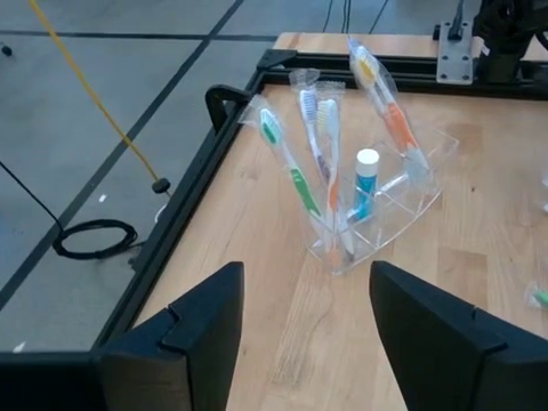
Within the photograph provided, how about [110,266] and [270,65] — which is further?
[110,266]

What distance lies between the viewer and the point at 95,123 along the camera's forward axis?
216.5 cm

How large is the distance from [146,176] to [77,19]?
2324 millimetres

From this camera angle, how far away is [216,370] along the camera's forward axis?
75mm

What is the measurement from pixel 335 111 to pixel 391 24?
2.541 m

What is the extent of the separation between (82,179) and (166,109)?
0.627 m

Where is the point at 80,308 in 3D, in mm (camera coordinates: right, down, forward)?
(-727, 388, 1369)

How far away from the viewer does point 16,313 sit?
139.5cm

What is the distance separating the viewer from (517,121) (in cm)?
50.9

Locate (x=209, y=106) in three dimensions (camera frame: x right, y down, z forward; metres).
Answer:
(-0.111, -0.170, 0.635)

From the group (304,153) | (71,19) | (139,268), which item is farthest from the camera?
(71,19)

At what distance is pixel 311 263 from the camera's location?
41.3 cm

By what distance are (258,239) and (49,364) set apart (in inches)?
16.09

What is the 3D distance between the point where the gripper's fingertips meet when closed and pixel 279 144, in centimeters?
22.0

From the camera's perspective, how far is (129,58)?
263.0 centimetres

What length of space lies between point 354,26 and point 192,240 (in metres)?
2.473

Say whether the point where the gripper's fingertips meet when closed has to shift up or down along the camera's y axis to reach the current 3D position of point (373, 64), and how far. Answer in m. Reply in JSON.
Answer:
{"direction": "up", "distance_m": 0.162}

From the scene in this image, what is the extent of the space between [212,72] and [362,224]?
7.099 feet

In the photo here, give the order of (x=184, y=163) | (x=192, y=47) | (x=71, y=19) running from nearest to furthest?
(x=184, y=163), (x=192, y=47), (x=71, y=19)

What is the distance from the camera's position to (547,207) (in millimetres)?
411

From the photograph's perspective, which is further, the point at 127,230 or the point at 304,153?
the point at 127,230

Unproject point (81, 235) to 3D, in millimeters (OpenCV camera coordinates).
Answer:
(-841, 132, 1598)

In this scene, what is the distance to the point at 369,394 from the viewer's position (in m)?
0.321

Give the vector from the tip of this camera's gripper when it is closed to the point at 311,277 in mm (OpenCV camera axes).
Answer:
(31, 59, 292)

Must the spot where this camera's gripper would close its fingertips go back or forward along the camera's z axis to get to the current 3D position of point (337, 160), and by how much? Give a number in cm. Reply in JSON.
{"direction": "forward", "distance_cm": 20.4}

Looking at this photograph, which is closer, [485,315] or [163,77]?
[485,315]

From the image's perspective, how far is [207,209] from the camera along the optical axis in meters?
0.483
